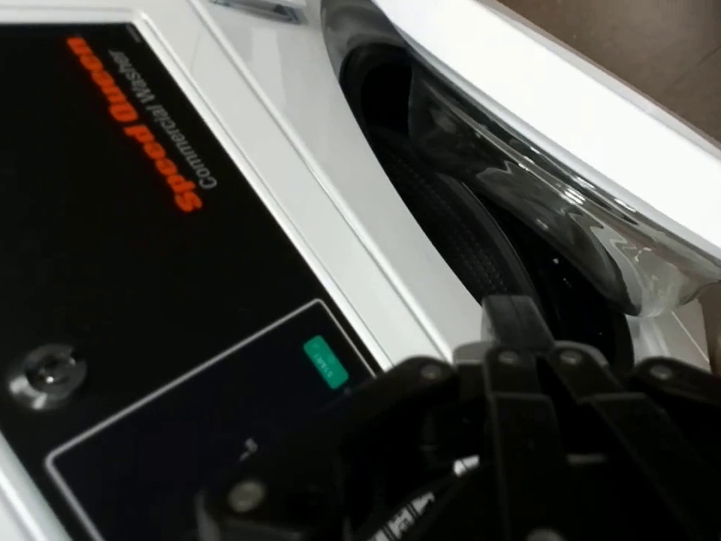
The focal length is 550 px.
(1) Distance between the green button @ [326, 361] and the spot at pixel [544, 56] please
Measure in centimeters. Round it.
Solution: 21 cm
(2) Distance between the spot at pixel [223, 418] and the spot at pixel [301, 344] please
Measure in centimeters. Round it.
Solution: 5 cm
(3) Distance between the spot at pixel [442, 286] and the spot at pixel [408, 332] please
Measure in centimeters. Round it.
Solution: 5 cm
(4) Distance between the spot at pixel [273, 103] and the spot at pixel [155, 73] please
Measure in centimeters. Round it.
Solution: 6 cm
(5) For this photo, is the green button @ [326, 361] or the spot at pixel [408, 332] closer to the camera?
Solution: Pretty sure it's the green button @ [326, 361].
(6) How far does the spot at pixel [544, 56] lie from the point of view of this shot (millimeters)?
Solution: Looks like 300 mm.
